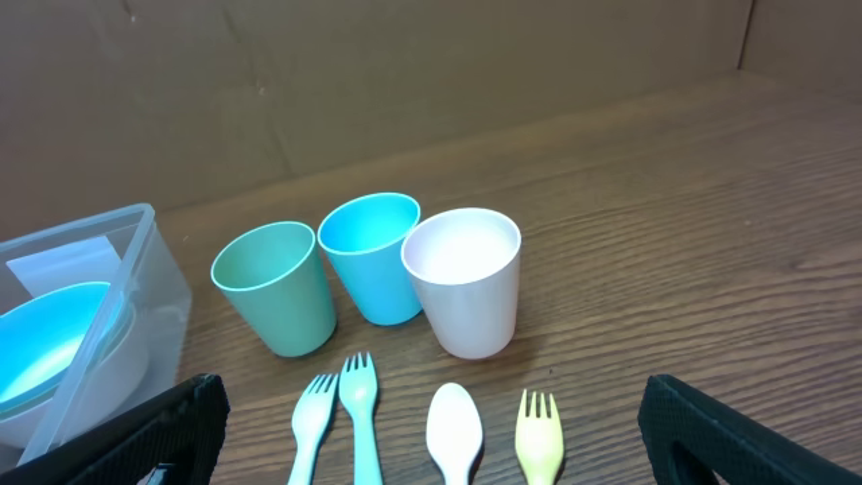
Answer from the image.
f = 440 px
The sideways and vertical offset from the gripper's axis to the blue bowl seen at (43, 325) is 31 centimetres left and 14 centimetres down.
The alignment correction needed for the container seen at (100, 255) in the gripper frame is 29 centimetres left and 10 centimetres down.
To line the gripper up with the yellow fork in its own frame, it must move 13 centimetres down.
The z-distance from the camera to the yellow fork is 23 centimetres.
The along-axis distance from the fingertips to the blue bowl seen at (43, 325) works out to 22 centimetres.
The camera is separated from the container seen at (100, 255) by 38 centimetres.
